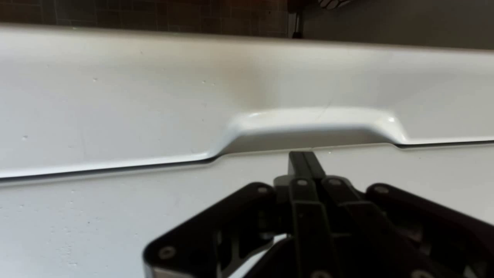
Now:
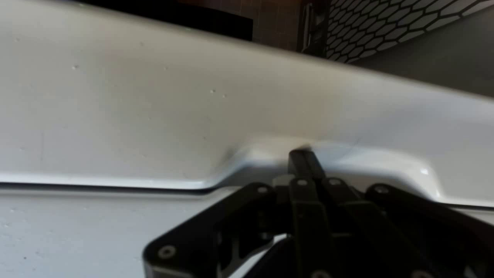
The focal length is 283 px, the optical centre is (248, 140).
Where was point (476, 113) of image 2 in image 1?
[436, 64]
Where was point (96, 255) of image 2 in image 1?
[137, 215]
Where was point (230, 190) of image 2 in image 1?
[228, 157]
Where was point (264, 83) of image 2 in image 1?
[245, 68]
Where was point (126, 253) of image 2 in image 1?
[158, 212]
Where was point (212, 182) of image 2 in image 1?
[214, 152]
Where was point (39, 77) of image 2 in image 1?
[69, 92]
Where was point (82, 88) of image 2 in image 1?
[103, 96]
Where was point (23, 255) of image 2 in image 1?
[87, 220]
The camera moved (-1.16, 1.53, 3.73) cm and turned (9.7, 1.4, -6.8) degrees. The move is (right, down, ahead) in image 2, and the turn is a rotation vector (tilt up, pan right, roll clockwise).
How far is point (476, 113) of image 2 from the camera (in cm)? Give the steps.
Same point in image 1: (436, 64)
Lens distortion: small
With the camera's turn undone = (436, 64) rotated by (-9.7, -1.4, 6.8) degrees = (427, 135)
Disparity in x = 427 - 476 = -49 px
Pixels from centre = 427 - 248 = 179 px
Depth = (focal length * move right - pixels from centre * move ahead) / disparity = (283 * (-1.16) - 179 * 3.73) / (-49) = (-328.28 - 667.67) / (-49) = -995.95 / (-49) = 20.3 cm
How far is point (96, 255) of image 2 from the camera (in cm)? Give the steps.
Same point in image 1: (137, 215)
Lens distortion: small
With the camera's turn undone = (137, 215) rotated by (-9.7, -1.4, 6.8) degrees = (110, 255)
Disparity in x = 110 - 96 = 14 px
Pixels from centre = 110 - 248 = -138 px
Depth = (focal length * move right - pixels from centre * move ahead) / disparity = (283 * (-1.16) - (-138) * 3.73) / 14 = (-328.28 - (-514.74)) / 14 = 186.46 / 14 = 13.3 cm
